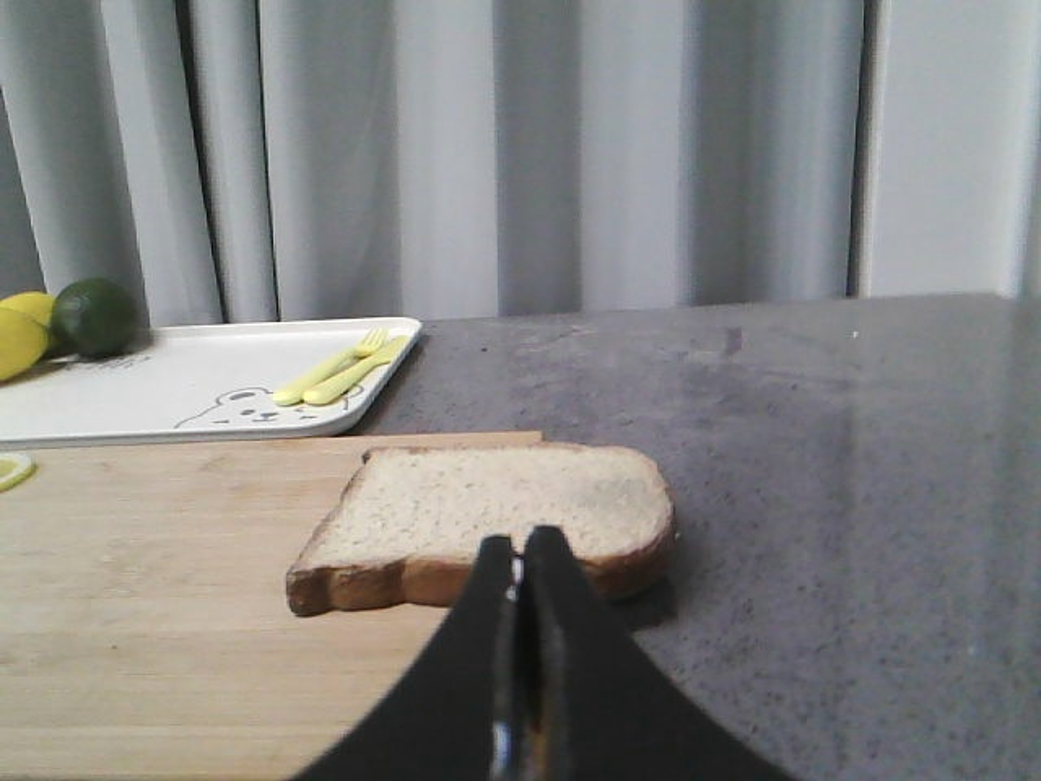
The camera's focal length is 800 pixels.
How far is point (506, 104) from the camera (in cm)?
73.1
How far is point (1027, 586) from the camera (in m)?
0.30
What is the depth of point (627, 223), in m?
0.77
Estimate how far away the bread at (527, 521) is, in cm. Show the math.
Physical span ≈ 13.7 cm
Edge pixels: (314, 533), (672, 513)
Apparent span = √((672 - 314)² + (533 - 513)²) = 359 px
Distance from the camera = focal length × physical span / apparent span = 800 × 13.7 / 359 = 30.5 cm
